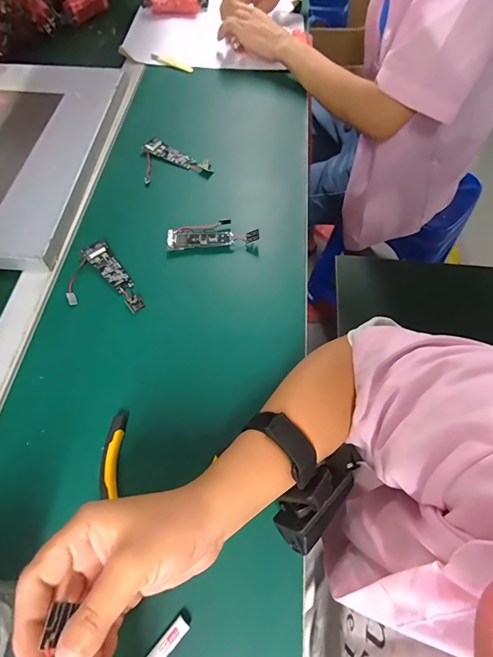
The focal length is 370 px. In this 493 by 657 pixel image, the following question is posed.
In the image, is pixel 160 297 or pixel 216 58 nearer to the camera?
pixel 160 297

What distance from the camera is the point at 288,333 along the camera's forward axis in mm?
467

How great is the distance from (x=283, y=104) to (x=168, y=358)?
1.575 ft

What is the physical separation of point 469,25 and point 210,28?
536 mm

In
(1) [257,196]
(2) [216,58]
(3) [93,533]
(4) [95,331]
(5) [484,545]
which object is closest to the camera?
(5) [484,545]

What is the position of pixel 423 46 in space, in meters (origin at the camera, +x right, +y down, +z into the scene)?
(0.250, -0.399, 0.523)

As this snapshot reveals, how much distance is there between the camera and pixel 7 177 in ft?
1.62

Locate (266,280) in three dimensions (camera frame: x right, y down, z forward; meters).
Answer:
(0.025, -0.060, 0.465)

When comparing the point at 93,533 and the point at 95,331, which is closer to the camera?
the point at 93,533

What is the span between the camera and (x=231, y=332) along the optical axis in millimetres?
468

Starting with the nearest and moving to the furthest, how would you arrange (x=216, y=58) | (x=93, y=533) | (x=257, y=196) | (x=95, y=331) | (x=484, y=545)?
1. (x=484, y=545)
2. (x=93, y=533)
3. (x=95, y=331)
4. (x=257, y=196)
5. (x=216, y=58)

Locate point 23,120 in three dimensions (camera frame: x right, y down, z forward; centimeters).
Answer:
(-33.5, -31.3, 55.6)

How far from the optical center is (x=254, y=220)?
48.7 cm

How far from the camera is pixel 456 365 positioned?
0.23m

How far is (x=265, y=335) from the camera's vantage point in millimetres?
469

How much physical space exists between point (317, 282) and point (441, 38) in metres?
0.85

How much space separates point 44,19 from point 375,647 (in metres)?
1.09

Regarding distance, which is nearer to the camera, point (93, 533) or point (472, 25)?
point (93, 533)

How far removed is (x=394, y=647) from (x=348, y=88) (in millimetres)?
692

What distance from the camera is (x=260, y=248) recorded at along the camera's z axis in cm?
46.9

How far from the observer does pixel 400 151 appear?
729 mm

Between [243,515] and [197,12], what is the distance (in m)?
1.00

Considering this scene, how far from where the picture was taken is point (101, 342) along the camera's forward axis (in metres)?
0.42
